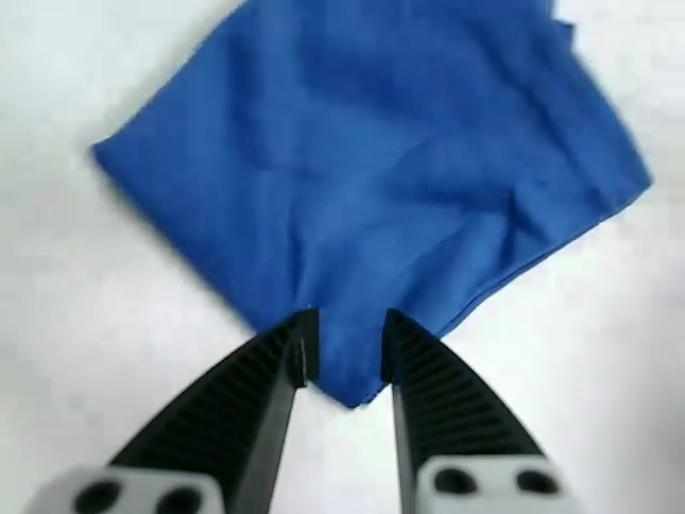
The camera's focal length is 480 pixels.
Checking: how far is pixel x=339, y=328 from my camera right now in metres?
around 0.220 m
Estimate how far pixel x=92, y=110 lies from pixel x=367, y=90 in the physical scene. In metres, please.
around 0.109 m
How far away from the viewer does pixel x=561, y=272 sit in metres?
around 0.209 m
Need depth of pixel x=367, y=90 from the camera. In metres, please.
around 0.185 m
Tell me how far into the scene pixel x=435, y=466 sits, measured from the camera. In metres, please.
around 0.076 m
